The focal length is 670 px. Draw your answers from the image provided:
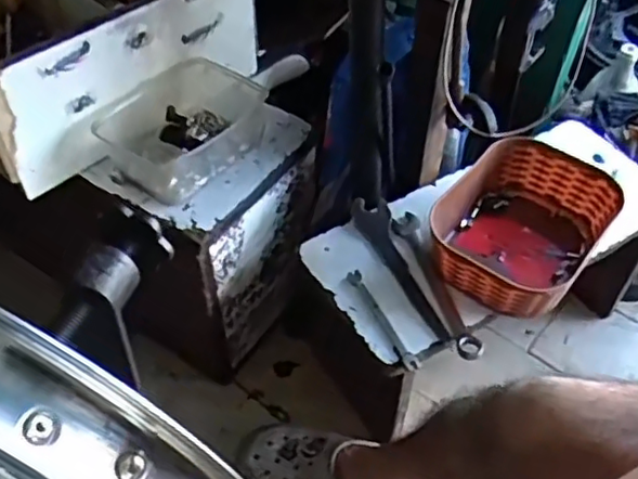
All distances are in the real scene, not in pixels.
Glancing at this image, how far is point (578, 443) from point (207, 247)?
440mm

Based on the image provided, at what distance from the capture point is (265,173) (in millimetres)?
780

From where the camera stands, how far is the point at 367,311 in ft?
2.357

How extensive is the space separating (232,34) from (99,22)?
0.235 m

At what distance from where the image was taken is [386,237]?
785 mm

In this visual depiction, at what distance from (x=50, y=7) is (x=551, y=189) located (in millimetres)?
623

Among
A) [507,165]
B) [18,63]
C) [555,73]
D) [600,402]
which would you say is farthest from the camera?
[555,73]

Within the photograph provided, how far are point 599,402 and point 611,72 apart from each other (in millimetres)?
804

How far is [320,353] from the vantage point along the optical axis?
93.3cm

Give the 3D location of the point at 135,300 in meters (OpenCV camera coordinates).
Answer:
(-0.242, 0.081, 0.889)

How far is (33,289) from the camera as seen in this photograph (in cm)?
98.4

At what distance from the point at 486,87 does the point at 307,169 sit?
482 mm

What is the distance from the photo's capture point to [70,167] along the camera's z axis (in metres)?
0.754

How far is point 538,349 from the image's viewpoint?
3.166ft

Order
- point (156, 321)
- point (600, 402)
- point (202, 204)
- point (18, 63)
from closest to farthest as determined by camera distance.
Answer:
point (600, 402), point (18, 63), point (202, 204), point (156, 321)

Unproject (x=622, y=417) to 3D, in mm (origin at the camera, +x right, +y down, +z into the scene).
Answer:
(176, 104, 391)

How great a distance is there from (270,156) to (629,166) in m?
0.468

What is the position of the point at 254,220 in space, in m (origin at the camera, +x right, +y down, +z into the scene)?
(-0.076, -0.022, 0.784)

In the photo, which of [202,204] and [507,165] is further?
[507,165]

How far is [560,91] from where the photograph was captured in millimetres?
1234

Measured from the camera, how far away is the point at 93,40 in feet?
2.281

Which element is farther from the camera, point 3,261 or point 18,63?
point 3,261

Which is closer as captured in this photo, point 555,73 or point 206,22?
point 206,22
